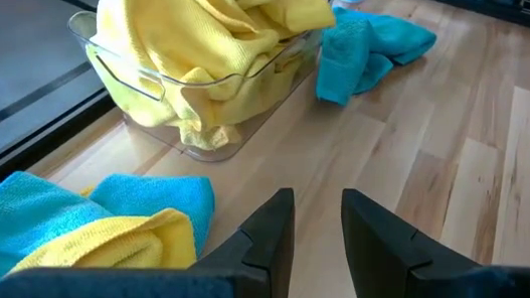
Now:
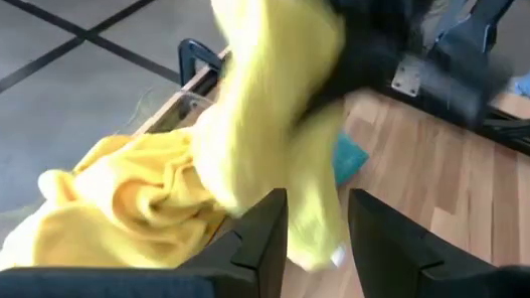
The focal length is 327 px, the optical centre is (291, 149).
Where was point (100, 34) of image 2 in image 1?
hidden
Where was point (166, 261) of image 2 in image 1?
[244, 43]
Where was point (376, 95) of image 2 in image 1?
[440, 5]
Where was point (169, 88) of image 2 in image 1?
hidden
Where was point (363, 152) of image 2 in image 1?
[430, 32]
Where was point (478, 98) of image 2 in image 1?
moved
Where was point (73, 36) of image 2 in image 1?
hidden
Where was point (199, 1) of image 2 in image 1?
hidden
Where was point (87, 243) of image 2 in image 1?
[171, 11]
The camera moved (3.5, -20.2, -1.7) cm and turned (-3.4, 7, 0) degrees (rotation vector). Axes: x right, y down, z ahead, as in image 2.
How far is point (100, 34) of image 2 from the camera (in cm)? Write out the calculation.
In image 1: hidden, so can't triangulate
Estimated depth ≈ 187.7 cm
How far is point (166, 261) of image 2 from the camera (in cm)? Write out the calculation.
In image 1: (244, 43)
Lens distortion: small
Corrected for the turn = (244, 43) rotated by (3.4, -7, 0) degrees = (201, 18)
Shift in y = 18 - 261 = -243 px
Pixels from centre = 18 - 149 = -131 px
Depth = (focal length × move down - pixels from centre × move ahead) / shift = (327 × (-20.2) - (-131) × (-1.7)) / (-243) = (-6605.4 - 222.7) / (-243) = -6828.1 / (-243) = 28.1 cm
